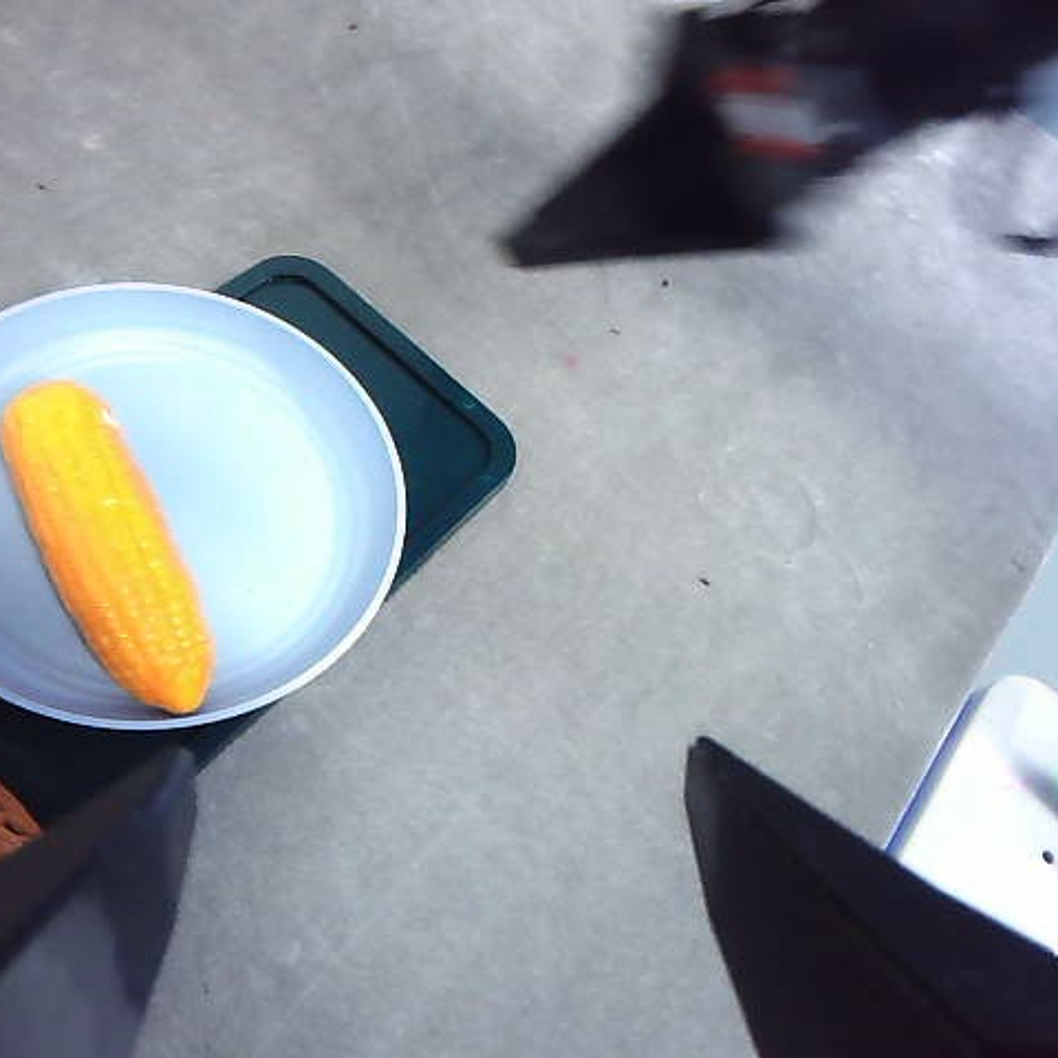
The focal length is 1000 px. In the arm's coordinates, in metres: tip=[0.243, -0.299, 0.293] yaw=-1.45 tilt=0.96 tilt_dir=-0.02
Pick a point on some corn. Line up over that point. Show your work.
Corn: at (98, 523)
Spot straight below the gripper: (292, 1053)
Offset right in the picture ≈ -0.091 m
Offset up in the picture ≈ 0.169 m
Picture right, in the arm's axes = (cos(yaw), sin(yaw)) = (cos(-1.45), sin(-1.45)) = (0.121, -0.993)
Picture up, in the arm's axes = (-sin(yaw), cos(yaw)) = (0.993, 0.121)
Move = offset right × picture right + offset up × picture up = -0.091 × (0.121, -0.993) + 0.169 × (0.993, 0.121) = (0.157, 0.111) m
Target = tip + move = (0.243, -0.299) + (0.157, 0.111) = (0.400, -0.188) m
Length of the move = √(0.157² + 0.111²) = 0.192 m
Lined up before the move (within 0.02 m)? 0.192 ≥ 0.02, so no
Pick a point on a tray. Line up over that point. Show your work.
Tray: at (455, 446)
Spot straight below the gripper: (292, 1053)
Offset right in the picture ≈ 0.056 m
Offset up in the picture ≈ 0.260 m
Picture right, in the arm's axes = (cos(yaw), sin(yaw)) = (cos(-1.45), sin(-1.45)) = (0.121, -0.993)
Picture up, in the arm's axes = (-sin(yaw), cos(yaw)) = (0.993, 0.121)
Move = offset right × picture right + offset up × picture up = 0.056 × (0.121, -0.993) + 0.260 × (0.993, 0.121) = (0.265, -0.024) m
Target = tip + move = (0.243, -0.299) + (0.265, -0.024) = (0.508, -0.323) m
Length of the move = √(0.265² + (-0.024)²) = 0.266 m
Lined up before the move (within 0.02 m)? 0.266 ≥ 0.02, so no
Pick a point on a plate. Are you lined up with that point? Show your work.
Plate: at (263, 450)
Spot straight below the gripper: (292, 1053)
Offset right in the picture ≈ -0.035 m
Offset up in the picture ≈ 0.241 m
Picture right, in the arm's axes = (cos(yaw), sin(yaw)) = (cos(-1.45), sin(-1.45)) = (0.121, -0.993)
Picture up, in the arm's axes = (-sin(yaw), cos(yaw)) = (0.993, 0.121)
Move = offset right × picture right + offset up × picture up = -0.035 × (0.121, -0.993) + 0.241 × (0.993, 0.121) = (0.235, 0.064) m
Target = tip + move = (0.243, -0.299) + (0.235, 0.064) = (0.478, -0.235) m
Length of the move = √(0.235² + 0.064²) = 0.244 m
Lined up (within 0.02 m)? 0.244 ≥ 0.02, so no
